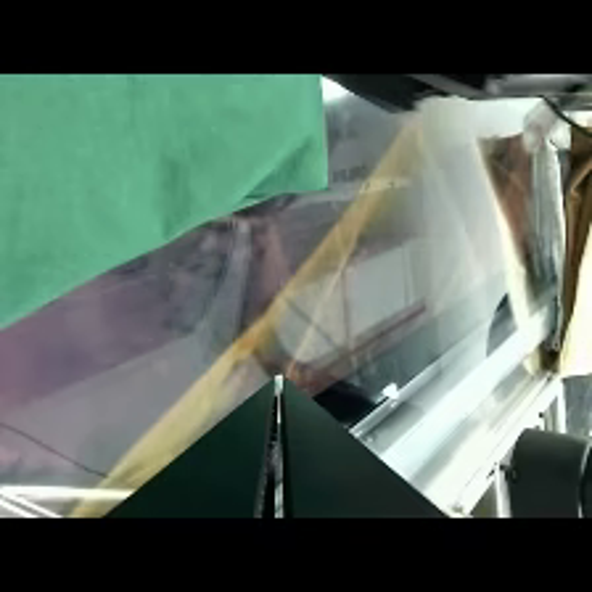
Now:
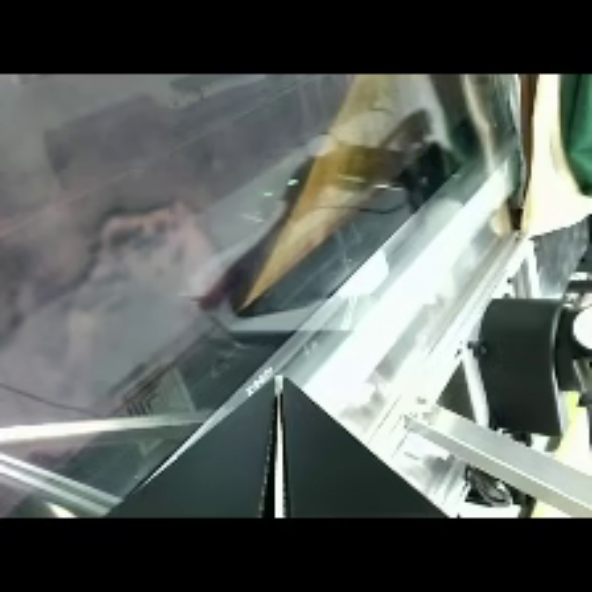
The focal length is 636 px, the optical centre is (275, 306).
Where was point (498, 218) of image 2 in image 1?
[530, 358]
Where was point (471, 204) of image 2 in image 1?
[511, 340]
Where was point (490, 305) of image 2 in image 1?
[522, 433]
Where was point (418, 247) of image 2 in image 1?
[464, 369]
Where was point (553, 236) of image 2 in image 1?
[580, 383]
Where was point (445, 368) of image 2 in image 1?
[478, 485]
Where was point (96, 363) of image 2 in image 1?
[208, 415]
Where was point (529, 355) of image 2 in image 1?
[558, 485]
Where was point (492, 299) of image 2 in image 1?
[524, 429]
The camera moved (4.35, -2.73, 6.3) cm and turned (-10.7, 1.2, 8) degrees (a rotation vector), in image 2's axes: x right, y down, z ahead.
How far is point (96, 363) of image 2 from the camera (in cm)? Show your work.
In image 1: (208, 415)
Lens distortion: small
With the camera's turn undone = (208, 415) rotated by (10.7, -1.2, -8) degrees = (203, 305)
Parallax in x = 203 - 96 = 107 px
Pixels from centre = 203 - 275 = -72 px
Depth = (focal length × move right - pixels from centre × move ahead) / parallax = (636 × 4.35 - (-72) × 6.3) / 107 = (2766.6 - (-453.6)) / 107 = 3220.2 / 107 = 30.1 cm
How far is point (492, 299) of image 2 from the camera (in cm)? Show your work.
In image 1: (524, 429)
Lens distortion: small
With the camera's turn undone = (524, 429) rotated by (10.7, -1.2, -8) degrees = (512, 275)
Parallax in y = 275 - 299 = -24 px
Pixels from centre = 275 - 306 = -31 px
Depth = (focal length × move down - pixels from centre × move ahead) / parallax = (636 × (-2.73) - (-31) × 6.3) / (-24) = (-1736.28 - (-195.3)) / (-24) = -1540.98 / (-24) = 64.2 cm
